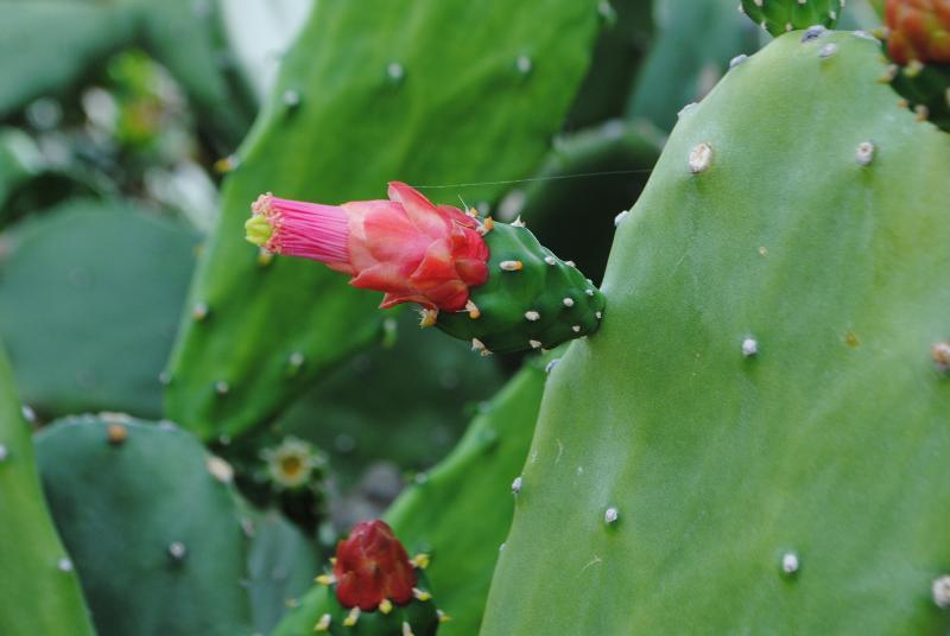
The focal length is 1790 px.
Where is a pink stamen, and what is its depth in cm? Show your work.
Pixel: (305, 229)
Opposite edges: (253, 208), (348, 247)
Size in pixels = sqrt((348 - 253)^2 + (247 - 208)^2) = 103 px
Actual size: about 1.7 cm
Depth = focal length * actual size / size in pixels = 1790 * 1.7 / 103 = 29.5 cm
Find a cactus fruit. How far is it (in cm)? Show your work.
Pixel: (438, 265)
Opposite edges: (253, 208), (599, 318)
Size in pixels = sqrt((599 - 253)^2 + (318 - 208)^2) = 363 px
Actual size: about 6.1 cm
Depth = focal length * actual size / size in pixels = 1790 * 6.1 / 363 = 30.1 cm
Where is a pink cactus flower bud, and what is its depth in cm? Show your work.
Pixel: (382, 243)
Opposite edges: (252, 217), (487, 267)
Size in pixels = sqrt((487 - 252)^2 + (267 - 217)^2) = 240 px
Actual size: about 4.0 cm
Depth = focal length * actual size / size in pixels = 1790 * 4.0 / 240 = 29.8 cm
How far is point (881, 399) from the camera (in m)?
0.296
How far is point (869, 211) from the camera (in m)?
0.300
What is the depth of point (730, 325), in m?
0.314
